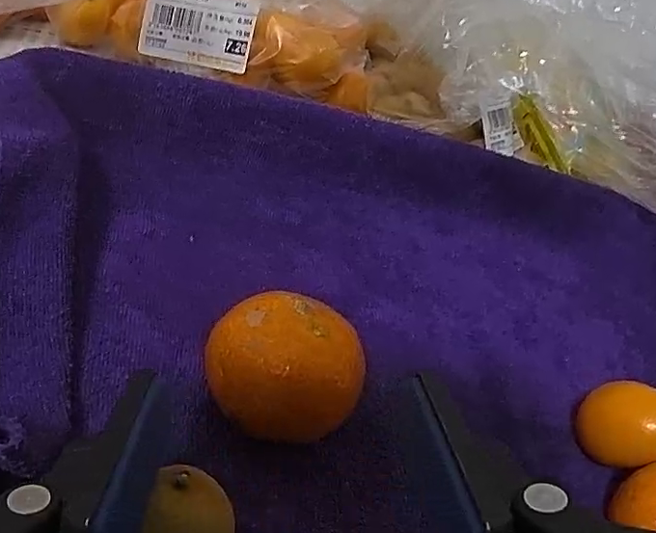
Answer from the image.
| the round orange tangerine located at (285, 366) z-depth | 142 millimetres |
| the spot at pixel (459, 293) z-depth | 237 millimetres |
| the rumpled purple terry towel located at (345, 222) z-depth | 239 millimetres |
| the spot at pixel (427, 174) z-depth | 256 millimetres |
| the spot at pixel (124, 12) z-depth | 254 millimetres |
